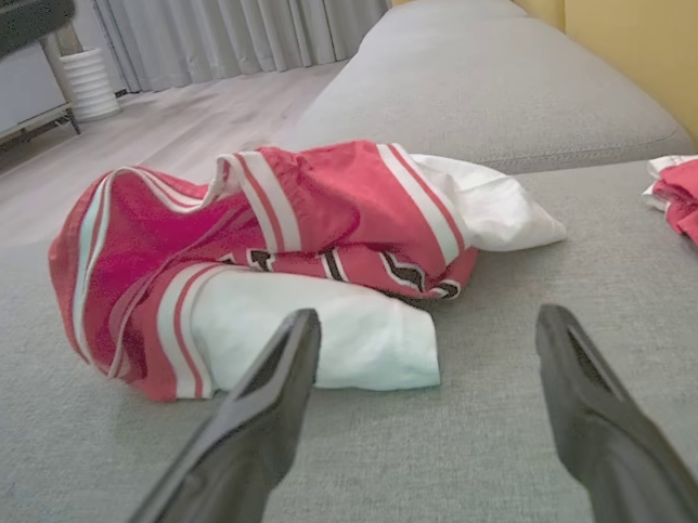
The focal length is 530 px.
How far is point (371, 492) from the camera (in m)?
0.20
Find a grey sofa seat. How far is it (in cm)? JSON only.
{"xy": [469, 85], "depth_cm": 78.1}
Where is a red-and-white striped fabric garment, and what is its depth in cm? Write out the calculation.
Location: (330, 212)
Edges: (64, 322), (422, 176)
Size in the image = sqrt((422 - 64)^2 + (322 - 176)^2) = 387 px
True size: about 17.3 cm
Distance from the camera = focal length * true size / size in the image = 530 * 17.3 / 387 = 23.7 cm
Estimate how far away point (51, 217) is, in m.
1.74
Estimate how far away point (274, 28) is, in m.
3.56
